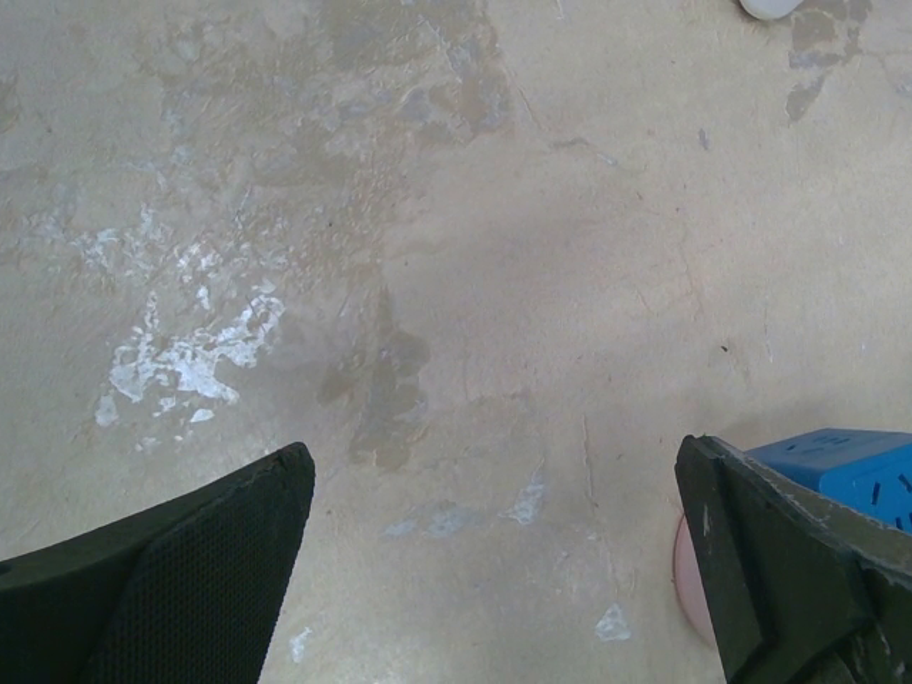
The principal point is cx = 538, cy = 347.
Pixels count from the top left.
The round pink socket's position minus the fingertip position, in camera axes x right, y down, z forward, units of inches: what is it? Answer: (2.9, 3.3, 5.4)
